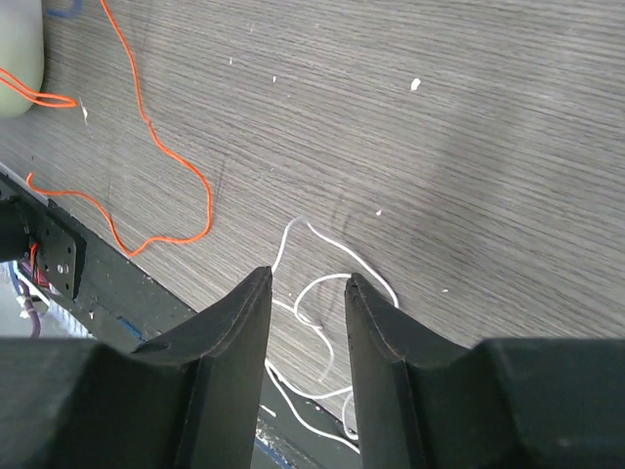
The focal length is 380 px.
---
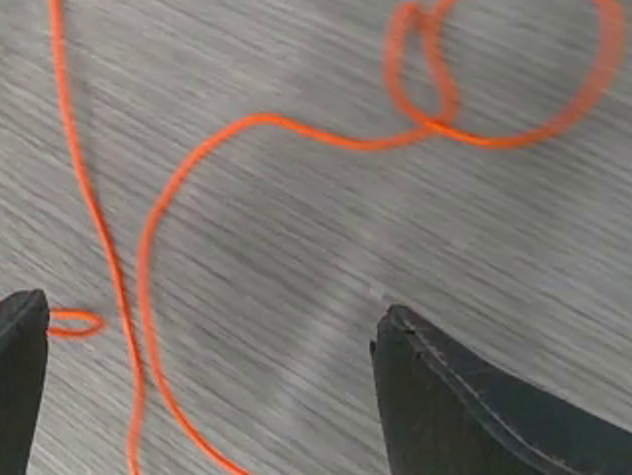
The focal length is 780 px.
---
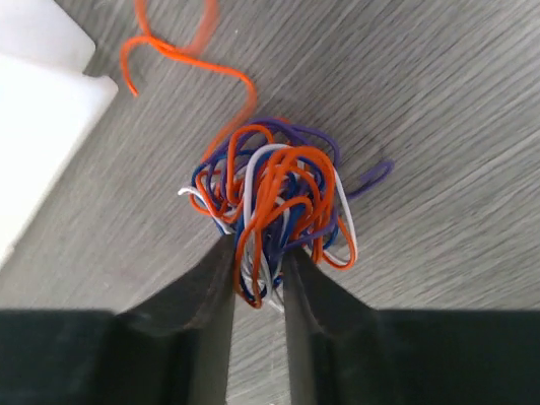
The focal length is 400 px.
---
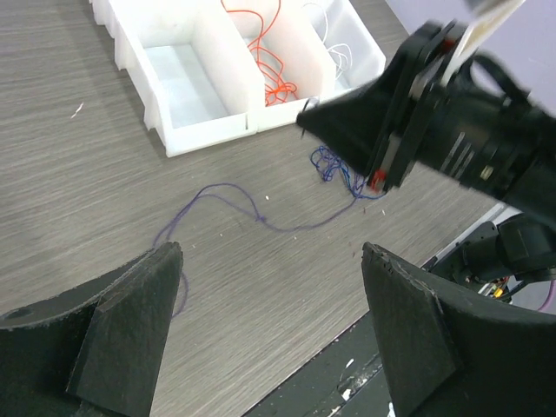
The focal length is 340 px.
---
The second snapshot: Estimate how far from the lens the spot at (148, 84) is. About 199mm
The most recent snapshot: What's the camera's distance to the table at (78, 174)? About 356mm
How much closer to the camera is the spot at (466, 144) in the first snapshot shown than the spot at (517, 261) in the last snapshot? 273mm
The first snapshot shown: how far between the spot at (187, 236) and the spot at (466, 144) About 195mm
